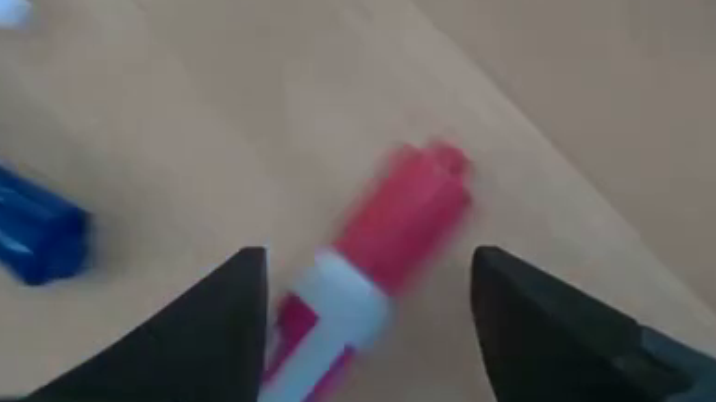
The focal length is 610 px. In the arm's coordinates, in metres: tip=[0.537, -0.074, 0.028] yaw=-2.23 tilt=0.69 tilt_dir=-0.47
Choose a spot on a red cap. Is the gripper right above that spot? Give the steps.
Red cap: at (383, 230)
Spot straight below the gripper: (372, 292)
Offset right in the image ~ 0.004 m
Offset up in the image ~ 0.012 m
Image right, in the arm's axes = (cos(yaw), sin(yaw)) = (cos(-2.23), sin(-2.23)) = (-0.612, -0.790)
Image up, in the arm's axes = (-sin(yaw), cos(yaw)) = (0.790, -0.612)
Move = offset right * image right + offset up * image up = 0.004 * (-0.612, -0.790) + 0.012 * (0.790, -0.612) = (0.007, -0.011) m
Target = tip + move = (0.537, -0.074) + (0.007, -0.011) = (0.544, -0.085) m
Length of the move = sqrt(0.007**2 + (-0.011)**2) = 0.013 m
Lined up (within 0.02 m)? 0.013 < 0.02, so yes
